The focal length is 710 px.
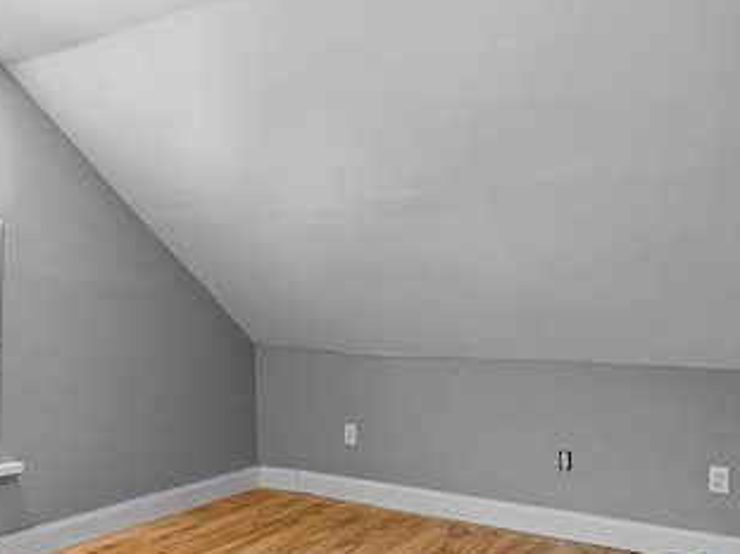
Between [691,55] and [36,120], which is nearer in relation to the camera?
[691,55]

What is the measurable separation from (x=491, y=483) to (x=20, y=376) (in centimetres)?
244

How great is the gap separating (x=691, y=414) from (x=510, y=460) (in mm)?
865

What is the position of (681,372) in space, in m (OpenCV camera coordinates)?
(1.41, 0.45, 3.50)

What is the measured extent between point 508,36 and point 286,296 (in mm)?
1992

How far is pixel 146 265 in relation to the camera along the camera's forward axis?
3.66m

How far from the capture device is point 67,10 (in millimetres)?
2459

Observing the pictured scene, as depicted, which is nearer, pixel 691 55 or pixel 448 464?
pixel 691 55

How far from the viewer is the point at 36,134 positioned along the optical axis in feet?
10.2

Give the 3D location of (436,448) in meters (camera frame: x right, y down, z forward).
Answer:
(0.35, 0.96, 3.98)

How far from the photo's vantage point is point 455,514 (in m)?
3.86

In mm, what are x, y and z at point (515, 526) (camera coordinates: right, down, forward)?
(723, 1287, 3717)

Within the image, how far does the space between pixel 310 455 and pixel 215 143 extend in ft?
7.08

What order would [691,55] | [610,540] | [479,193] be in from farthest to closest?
[610,540] > [479,193] > [691,55]

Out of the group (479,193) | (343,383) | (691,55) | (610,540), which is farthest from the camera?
(343,383)

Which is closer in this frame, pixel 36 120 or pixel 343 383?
pixel 36 120

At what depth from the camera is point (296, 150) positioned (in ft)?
9.69

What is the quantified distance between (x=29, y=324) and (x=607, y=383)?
9.06ft

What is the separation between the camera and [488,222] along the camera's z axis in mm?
3038

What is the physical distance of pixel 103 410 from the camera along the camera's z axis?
3.36 meters

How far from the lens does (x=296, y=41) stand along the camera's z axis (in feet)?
8.22

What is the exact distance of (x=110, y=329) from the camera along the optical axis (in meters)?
3.42

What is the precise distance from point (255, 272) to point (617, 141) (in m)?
1.94
